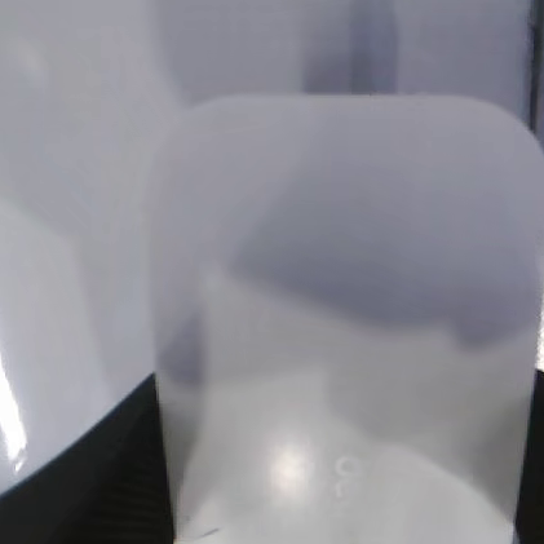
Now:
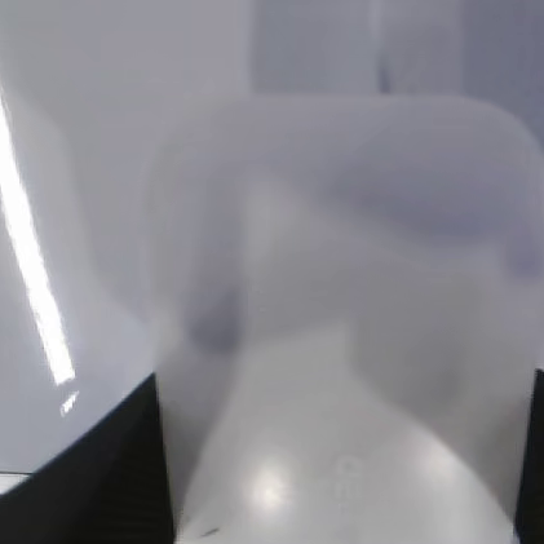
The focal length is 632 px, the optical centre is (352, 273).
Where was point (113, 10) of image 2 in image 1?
out of view
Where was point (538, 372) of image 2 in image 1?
on the gripper
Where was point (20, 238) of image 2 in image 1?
out of view
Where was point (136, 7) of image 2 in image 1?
out of view
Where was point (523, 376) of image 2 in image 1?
on the gripper
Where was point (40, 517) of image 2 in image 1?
on the gripper
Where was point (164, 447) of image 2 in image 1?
on the gripper
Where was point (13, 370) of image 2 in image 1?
out of view
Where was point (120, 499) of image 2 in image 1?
on the gripper
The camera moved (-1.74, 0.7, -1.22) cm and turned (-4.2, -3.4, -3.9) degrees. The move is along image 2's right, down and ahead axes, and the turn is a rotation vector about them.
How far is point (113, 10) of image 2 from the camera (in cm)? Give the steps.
Same point in image 1: out of view, so can't triangulate
Depth by eye ≈ 15.3 cm
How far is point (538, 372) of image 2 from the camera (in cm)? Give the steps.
Same point in image 1: it moves with the camera, so can't triangulate
Depth by eye ≈ 11.4 cm
